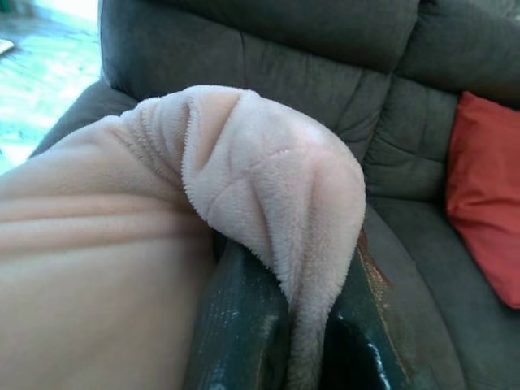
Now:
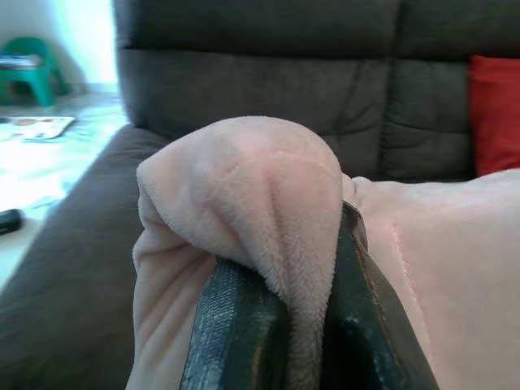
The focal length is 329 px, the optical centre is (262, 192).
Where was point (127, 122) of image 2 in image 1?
[105, 80]
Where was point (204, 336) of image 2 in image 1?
on the gripper
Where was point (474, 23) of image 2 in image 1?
[474, 61]
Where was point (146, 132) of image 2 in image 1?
[126, 97]
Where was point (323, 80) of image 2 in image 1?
[327, 83]
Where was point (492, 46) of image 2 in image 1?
[483, 87]
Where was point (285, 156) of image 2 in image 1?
moved
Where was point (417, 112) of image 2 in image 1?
[405, 134]
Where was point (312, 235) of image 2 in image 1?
moved
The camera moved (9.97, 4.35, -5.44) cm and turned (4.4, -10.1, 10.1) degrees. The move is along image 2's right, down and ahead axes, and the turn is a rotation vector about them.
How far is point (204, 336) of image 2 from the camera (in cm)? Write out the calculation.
Match in image 1: it moves with the camera, so can't triangulate
Estimated depth ≈ 5.5 cm
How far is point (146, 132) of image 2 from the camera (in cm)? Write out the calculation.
Match in image 1: (126, 97)
Lens distortion: small
Corrected for the turn = (126, 97) rotated by (-4.4, 10.1, -10.1) degrees = (180, 147)
Shift in x = 180 − 146 = 34 px
Pixels from centre = 180 − 262 = -82 px
Depth = (focal length × move right − pixels from centre × move ahead) / shift = (329 × 9.97 − (-82) × (-5.44)) / 34 = (3280.13 − 446.08) / 34 = 2834.05 / 34 = 83.4 cm
